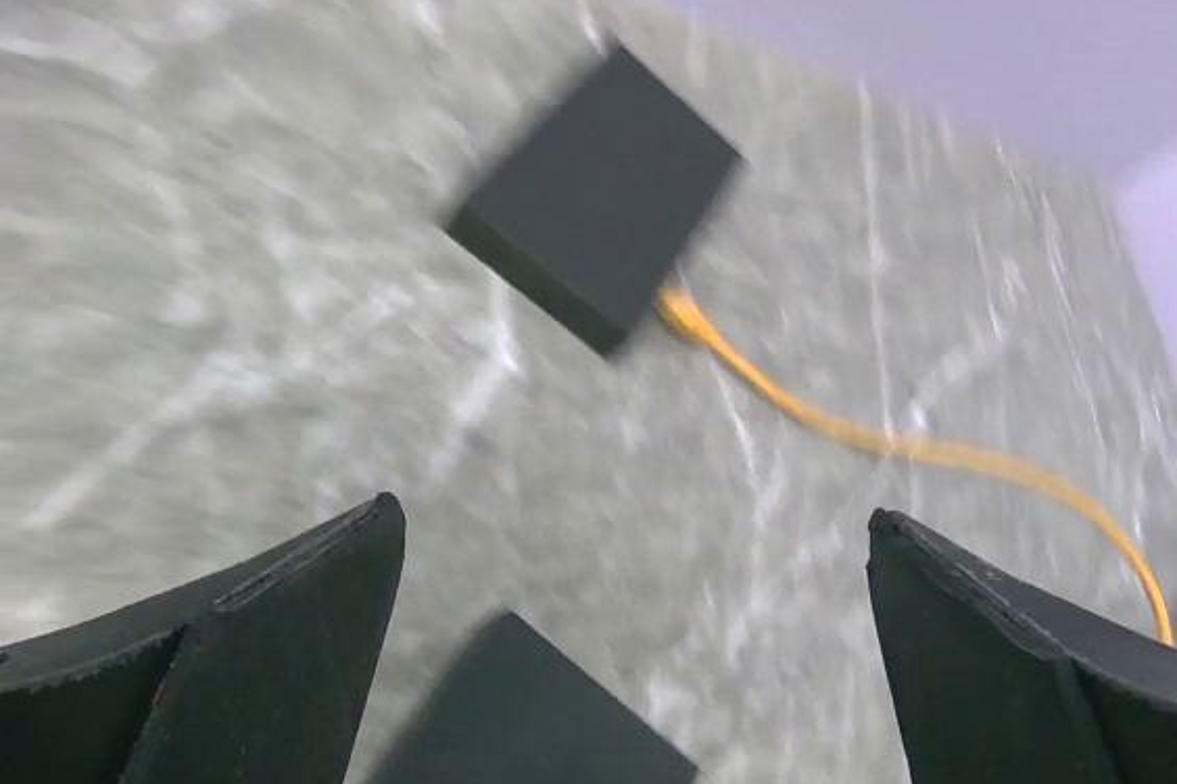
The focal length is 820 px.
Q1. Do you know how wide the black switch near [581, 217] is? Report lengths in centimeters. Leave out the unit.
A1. 9.0

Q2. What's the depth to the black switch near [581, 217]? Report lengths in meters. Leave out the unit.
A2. 0.377

